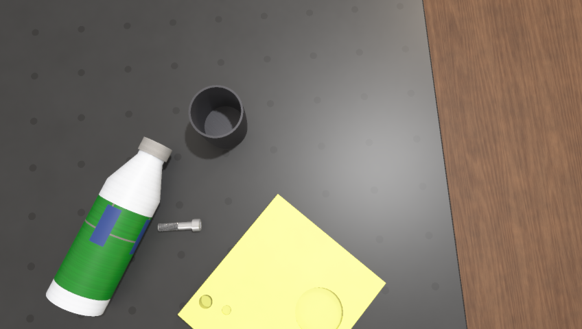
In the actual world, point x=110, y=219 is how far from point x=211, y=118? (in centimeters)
14
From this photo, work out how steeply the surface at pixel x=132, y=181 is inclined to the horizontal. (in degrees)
24
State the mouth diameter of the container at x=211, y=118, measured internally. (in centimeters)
5
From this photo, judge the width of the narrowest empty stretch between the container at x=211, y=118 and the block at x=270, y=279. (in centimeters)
7
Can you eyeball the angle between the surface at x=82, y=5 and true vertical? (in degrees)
90
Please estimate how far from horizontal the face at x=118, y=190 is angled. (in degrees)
7
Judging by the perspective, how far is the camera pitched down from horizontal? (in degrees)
81
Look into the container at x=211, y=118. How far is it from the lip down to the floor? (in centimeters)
6
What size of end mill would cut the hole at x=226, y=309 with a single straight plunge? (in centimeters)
1
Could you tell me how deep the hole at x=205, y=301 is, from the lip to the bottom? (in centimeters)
1
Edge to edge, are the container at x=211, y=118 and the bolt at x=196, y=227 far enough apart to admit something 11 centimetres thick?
no
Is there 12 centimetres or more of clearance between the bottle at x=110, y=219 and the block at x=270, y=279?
no
